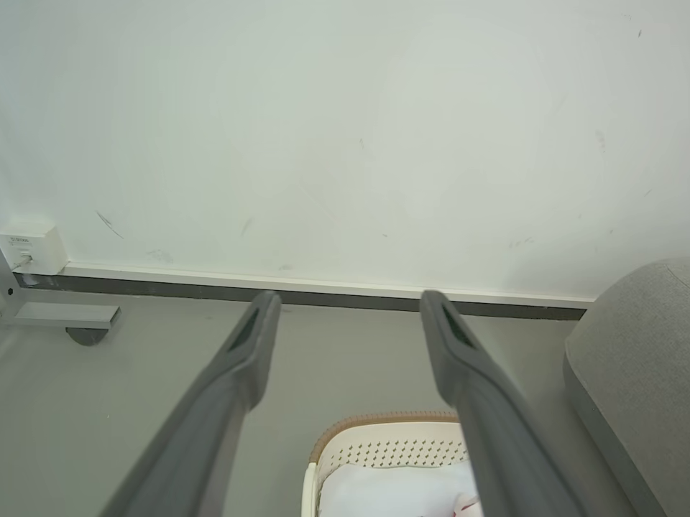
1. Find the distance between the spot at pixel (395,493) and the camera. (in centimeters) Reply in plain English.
From the viewpoint of this photo, the spot at pixel (395,493) is 45.2 cm away.
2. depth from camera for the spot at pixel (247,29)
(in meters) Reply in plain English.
Measured from the camera, the spot at pixel (247,29) is 0.521 m away.
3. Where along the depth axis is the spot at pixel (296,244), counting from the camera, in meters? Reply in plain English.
Looking through the camera, the spot at pixel (296,244) is about 0.727 m away.
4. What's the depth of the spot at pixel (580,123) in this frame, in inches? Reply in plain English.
Looking through the camera, the spot at pixel (580,123) is about 24.3 in away.
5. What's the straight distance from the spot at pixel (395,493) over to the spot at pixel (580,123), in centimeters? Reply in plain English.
The Euclidean distance from the spot at pixel (395,493) to the spot at pixel (580,123) measures 67.6 cm.
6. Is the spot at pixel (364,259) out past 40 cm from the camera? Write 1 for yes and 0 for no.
1
